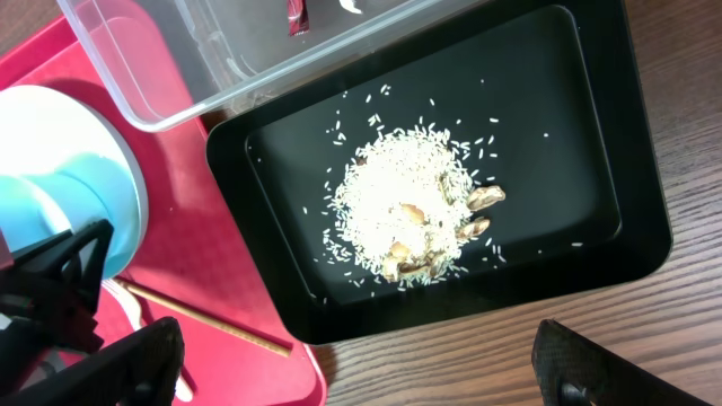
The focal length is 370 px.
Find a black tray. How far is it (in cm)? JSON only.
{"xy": [547, 52], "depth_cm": 23.4}
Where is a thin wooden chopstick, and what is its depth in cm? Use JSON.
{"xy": [244, 334], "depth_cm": 35.0}
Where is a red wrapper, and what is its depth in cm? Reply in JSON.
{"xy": [299, 21], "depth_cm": 24.7}
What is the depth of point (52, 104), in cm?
31.3
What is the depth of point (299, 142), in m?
0.28
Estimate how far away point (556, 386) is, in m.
0.08
